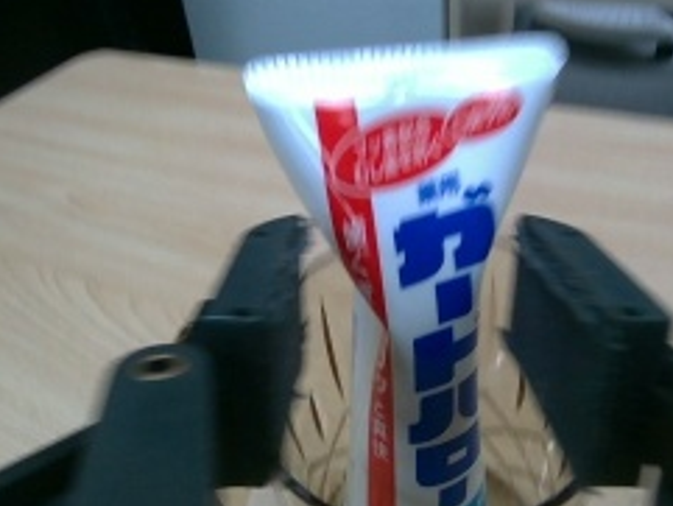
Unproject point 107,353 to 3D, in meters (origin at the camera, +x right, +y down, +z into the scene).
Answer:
(-0.101, 0.044, 0.274)

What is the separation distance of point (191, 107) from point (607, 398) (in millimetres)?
418

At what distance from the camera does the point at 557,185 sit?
32.5 cm

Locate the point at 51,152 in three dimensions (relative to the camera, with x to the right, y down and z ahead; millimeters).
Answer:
(-194, -69, 418)

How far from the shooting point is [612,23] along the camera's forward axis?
1554 millimetres

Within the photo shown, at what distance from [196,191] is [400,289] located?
0.290m

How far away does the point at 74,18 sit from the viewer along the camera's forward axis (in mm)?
1357

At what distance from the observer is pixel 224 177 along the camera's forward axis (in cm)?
36.9

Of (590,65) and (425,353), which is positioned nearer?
(425,353)

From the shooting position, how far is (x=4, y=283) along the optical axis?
319mm

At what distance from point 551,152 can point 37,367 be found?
29.0cm

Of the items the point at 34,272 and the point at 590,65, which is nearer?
the point at 34,272

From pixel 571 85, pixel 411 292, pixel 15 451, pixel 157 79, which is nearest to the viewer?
pixel 411 292

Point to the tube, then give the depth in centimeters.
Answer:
[411,269], 8.9 centimeters

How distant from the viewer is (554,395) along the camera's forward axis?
0.083 metres

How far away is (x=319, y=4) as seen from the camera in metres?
1.361

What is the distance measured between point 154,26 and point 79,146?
117.8cm

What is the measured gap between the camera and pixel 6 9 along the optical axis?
123.0cm
